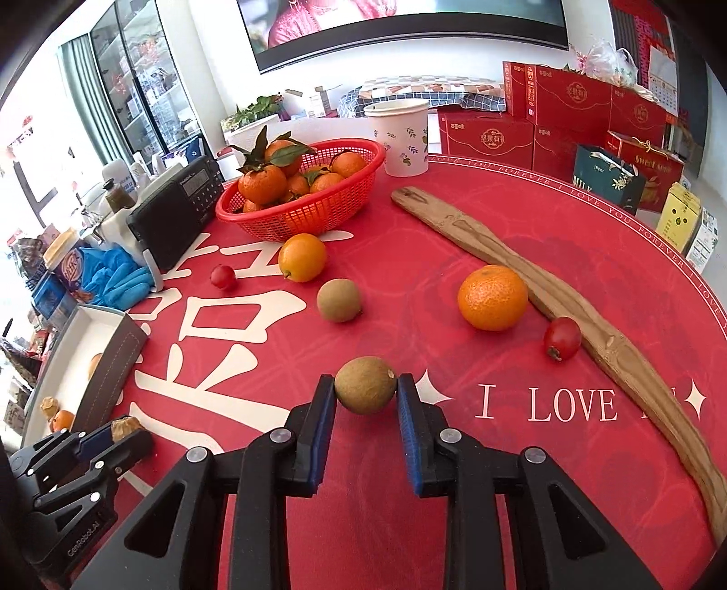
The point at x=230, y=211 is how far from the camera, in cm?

24.3 centimetres.

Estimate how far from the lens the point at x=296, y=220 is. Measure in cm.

20.4 centimetres.

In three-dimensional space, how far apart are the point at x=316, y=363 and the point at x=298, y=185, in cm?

17.2 centimetres.

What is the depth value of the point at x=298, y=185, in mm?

237 millimetres.

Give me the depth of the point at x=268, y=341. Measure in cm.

17.2 centimetres.

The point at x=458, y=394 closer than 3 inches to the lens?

No.

